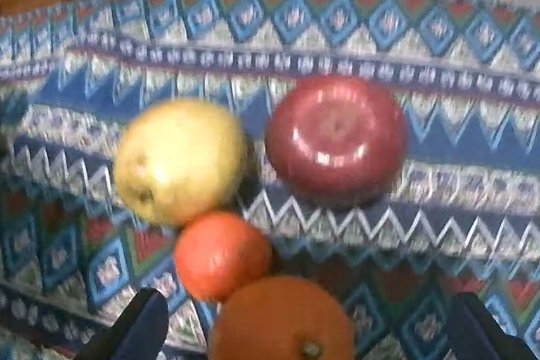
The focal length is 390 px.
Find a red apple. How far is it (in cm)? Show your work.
Position in the image: (338, 137)
Edge pixels: (264, 141), (408, 141)
Span in the image = 408 - 264 = 144 px
Real span: about 7.0 cm
Depth = focal length * real span / span in the image = 390 * 7.0 / 144 = 19.0 cm
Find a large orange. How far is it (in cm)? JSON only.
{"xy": [282, 349], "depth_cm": 13.7}
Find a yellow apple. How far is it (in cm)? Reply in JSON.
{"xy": [180, 168], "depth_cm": 16.7}
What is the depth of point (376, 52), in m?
0.263
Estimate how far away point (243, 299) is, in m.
0.155
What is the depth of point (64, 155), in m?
0.231
